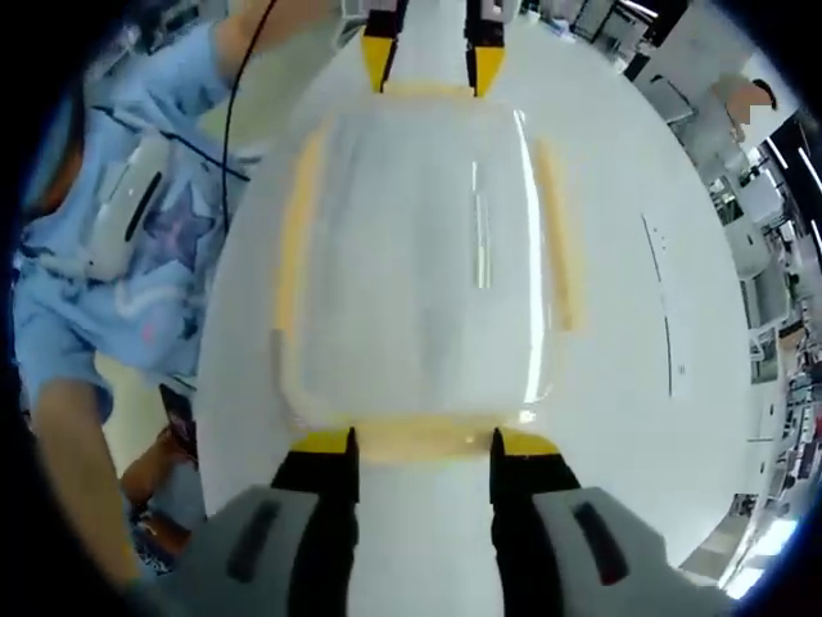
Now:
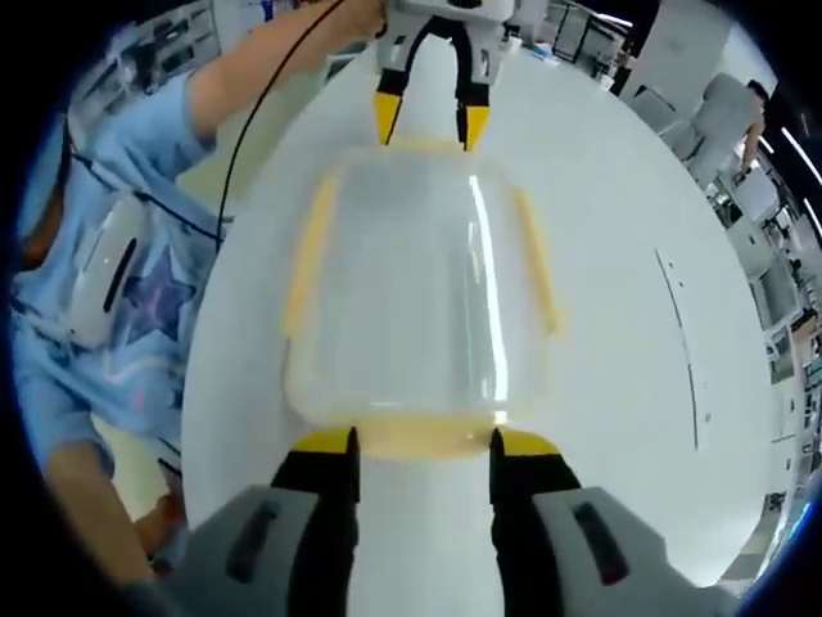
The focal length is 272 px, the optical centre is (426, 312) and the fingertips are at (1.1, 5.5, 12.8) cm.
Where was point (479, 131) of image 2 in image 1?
[492, 76]
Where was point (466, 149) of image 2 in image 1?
[477, 95]
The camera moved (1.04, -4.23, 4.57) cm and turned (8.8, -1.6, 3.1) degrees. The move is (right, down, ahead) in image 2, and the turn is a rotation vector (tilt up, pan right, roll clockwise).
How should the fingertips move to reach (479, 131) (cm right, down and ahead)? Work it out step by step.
Same point in image 1: (492, 76)
Lens distortion: too large to triangulate
Depth by eye ≈ 18.5 cm
Right of the camera ≈ 4.4 cm
Down from the camera ≈ -15.0 cm
From the fingertips = (right, down, depth) - fingertips = (4.4, -15.0, 18.5) - (1.1, 5.5, 12.8) = (3.3, -20.5, 5.7) cm
Would closing now pinch that exact spot? no
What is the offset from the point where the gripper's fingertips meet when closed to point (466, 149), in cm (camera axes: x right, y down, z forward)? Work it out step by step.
Same point in image 1: (477, 95)
Lens distortion: too large to triangulate
Depth by eye ≈ 19.7 cm
Right of the camera ≈ 3.4 cm
Down from the camera ≈ -13.7 cm
From the fingertips = (right, down, depth) - fingertips = (3.4, -13.7, 19.7) - (1.1, 5.5, 12.8) = (2.3, -19.2, 6.9) cm
Would closing now pinch that exact spot? no
